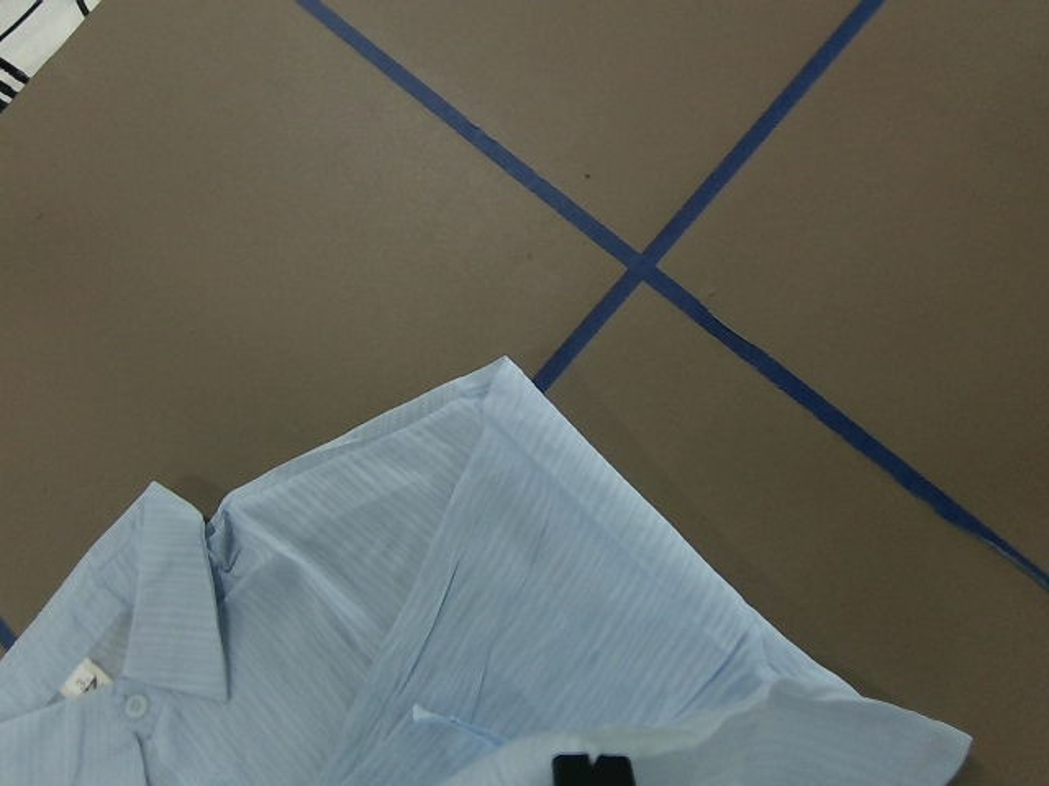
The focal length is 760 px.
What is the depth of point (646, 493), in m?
0.38
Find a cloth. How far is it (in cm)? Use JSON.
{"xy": [443, 596], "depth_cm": 38.9}
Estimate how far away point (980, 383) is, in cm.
36.1
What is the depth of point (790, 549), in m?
0.36
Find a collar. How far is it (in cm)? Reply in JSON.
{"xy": [176, 654], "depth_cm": 40.8}
